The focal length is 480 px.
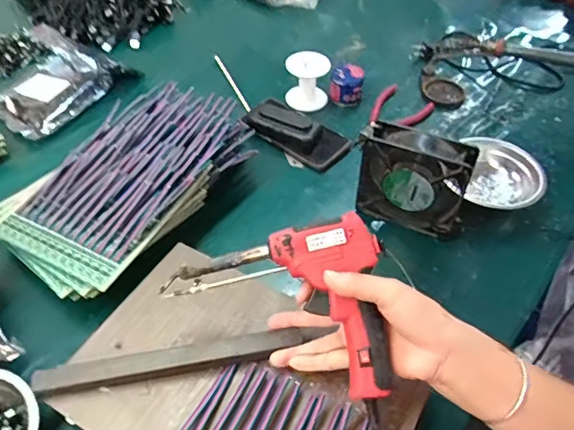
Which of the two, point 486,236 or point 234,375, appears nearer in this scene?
point 234,375

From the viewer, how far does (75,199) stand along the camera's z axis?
0.537m

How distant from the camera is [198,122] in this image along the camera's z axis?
597 millimetres

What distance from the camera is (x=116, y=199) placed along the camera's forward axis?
0.536m

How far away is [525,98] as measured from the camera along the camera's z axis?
30.87 inches

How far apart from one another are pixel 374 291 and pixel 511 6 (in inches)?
35.01

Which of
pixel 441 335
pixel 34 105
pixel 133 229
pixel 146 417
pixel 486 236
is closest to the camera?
pixel 441 335

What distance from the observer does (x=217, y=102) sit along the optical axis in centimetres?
63.8

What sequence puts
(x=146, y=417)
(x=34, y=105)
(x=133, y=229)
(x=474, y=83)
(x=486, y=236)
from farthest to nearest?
(x=474, y=83) > (x=34, y=105) > (x=486, y=236) > (x=133, y=229) > (x=146, y=417)

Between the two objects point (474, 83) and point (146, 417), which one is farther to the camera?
point (474, 83)

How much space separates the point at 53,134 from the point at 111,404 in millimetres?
447

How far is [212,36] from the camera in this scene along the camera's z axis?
1026 millimetres

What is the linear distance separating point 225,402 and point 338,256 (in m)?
0.162

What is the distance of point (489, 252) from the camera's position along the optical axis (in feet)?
1.855

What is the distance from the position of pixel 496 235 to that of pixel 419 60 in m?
0.407

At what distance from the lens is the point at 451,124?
0.732 m

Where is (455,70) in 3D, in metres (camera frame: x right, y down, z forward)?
(0.294, -0.252, 0.837)

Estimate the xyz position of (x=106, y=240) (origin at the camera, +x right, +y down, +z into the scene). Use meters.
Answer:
(-0.189, 0.026, 0.504)

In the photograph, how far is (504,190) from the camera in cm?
62.5

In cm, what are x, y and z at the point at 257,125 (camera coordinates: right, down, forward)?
(-4.3, -13.1, 70.0)

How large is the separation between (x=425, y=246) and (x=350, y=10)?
61.7 cm

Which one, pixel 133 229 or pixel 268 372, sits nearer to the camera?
pixel 268 372

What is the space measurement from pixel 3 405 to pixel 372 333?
343 mm
